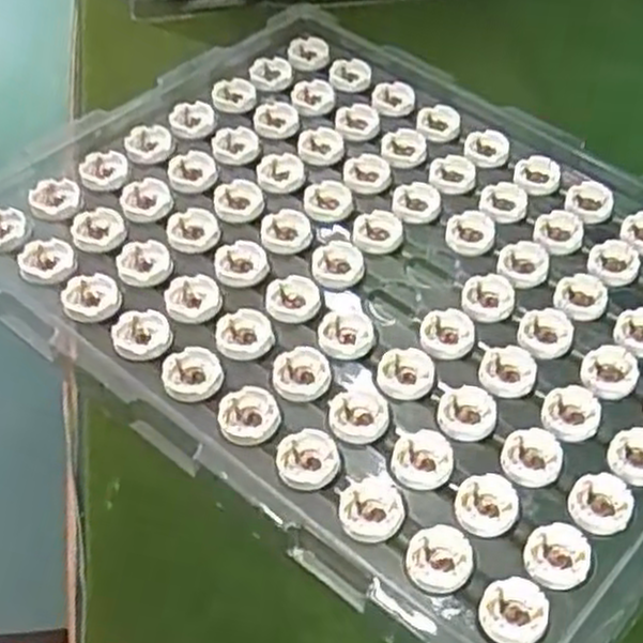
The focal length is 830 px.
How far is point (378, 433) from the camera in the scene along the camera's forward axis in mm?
319

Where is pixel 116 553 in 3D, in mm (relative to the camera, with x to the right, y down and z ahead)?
(-74, 85, 306)

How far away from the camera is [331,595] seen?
280 mm

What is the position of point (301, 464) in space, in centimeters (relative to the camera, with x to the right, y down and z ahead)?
(-0.7, 5.4, 31.1)

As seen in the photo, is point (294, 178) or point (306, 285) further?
point (294, 178)

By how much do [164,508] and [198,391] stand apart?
0.049 metres

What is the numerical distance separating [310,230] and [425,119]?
0.333ft

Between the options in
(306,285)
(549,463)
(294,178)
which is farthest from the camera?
(294,178)

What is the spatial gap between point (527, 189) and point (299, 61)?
16.0cm

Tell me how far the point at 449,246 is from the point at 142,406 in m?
0.157

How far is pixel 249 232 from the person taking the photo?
1.308ft

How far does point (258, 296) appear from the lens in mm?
374

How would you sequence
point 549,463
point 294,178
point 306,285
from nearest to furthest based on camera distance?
1. point 549,463
2. point 306,285
3. point 294,178

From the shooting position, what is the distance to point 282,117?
454 mm

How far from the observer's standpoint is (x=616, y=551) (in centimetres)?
27.6

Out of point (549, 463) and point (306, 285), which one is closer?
point (549, 463)

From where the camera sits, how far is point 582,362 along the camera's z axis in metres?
0.334

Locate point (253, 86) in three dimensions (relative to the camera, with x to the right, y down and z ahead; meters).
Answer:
(-0.034, -0.124, 0.471)

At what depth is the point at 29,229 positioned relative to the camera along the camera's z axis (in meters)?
0.404

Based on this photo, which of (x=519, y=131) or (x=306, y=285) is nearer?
(x=306, y=285)

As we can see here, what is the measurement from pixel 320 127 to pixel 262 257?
9.8 cm

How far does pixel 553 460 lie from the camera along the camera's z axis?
0.301 metres

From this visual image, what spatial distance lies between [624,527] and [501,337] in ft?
0.335
